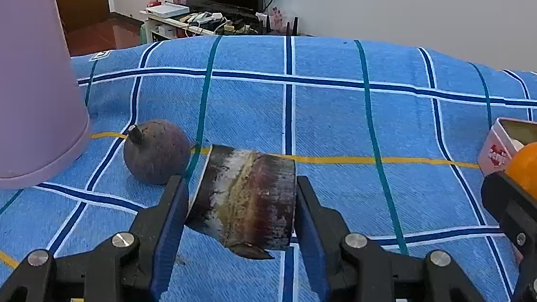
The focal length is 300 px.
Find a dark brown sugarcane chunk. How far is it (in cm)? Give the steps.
Position in the image: (248, 195)
Edges: (195, 195), (294, 211)
Span in pixels = sqrt((294 - 195)^2 + (211 - 195)^2) = 100 px
Real span ≈ 3.4 cm
Distance = focal length * real span / span in pixels = 300 * 3.4 / 100 = 10.2 cm
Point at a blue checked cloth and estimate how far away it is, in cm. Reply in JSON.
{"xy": [329, 113], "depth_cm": 25.8}
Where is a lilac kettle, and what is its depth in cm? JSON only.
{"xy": [4, 75], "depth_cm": 17.3}
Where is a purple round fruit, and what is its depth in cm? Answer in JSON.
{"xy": [157, 152], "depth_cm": 19.9}
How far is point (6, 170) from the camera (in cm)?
19.7
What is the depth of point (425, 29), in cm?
108.5
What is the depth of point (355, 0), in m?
1.306
